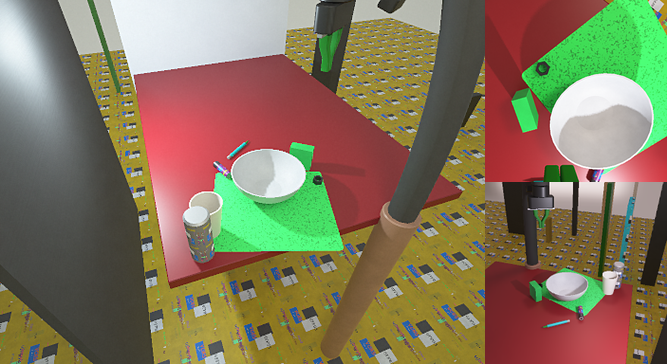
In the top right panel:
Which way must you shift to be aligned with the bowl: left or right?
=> Right
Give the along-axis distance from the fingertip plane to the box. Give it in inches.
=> About 9.8in
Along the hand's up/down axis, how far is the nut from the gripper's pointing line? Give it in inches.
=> Up 0.5in
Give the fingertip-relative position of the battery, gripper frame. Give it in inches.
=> Right 4.4in, then down 9.2in, then forward 11.5in
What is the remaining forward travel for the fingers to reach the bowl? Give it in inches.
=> About 12.3in
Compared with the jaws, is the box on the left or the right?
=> Left
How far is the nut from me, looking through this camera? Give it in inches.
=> About 16.9in
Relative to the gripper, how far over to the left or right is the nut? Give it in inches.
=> Left 0.6in
